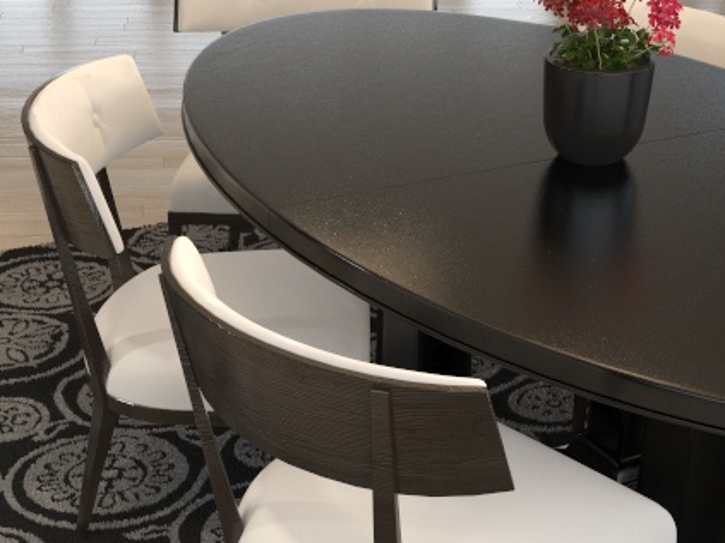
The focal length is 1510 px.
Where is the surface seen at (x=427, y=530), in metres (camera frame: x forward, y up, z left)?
(2.16, -0.37, -0.09)

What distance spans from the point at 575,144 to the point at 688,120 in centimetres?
37

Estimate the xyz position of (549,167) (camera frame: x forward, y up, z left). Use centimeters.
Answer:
(258, 17, -31)

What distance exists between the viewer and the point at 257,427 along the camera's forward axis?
199 centimetres

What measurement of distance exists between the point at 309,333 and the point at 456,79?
0.63 meters

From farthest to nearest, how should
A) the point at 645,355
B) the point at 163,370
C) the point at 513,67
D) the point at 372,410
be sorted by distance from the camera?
the point at 513,67, the point at 163,370, the point at 645,355, the point at 372,410

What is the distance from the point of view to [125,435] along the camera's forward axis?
323 centimetres

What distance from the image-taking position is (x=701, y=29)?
3398mm

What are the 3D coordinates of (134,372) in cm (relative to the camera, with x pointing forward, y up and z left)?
(271, -18, 41)

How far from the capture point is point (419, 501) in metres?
2.22

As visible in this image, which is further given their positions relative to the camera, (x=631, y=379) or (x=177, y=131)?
(x=177, y=131)

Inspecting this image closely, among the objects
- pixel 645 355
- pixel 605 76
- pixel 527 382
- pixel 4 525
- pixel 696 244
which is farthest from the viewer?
pixel 527 382

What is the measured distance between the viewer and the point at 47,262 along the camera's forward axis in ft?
13.4

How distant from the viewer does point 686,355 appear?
1940 mm

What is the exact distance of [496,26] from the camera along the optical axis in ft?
11.2

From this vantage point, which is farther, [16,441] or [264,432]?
[16,441]

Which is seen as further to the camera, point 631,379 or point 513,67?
point 513,67

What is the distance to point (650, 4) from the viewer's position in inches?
99.8

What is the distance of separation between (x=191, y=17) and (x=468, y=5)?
312 cm

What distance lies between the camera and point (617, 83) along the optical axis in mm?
2503

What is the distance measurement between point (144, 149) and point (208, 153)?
238cm

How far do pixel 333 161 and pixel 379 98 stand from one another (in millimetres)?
365

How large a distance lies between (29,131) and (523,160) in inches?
32.7
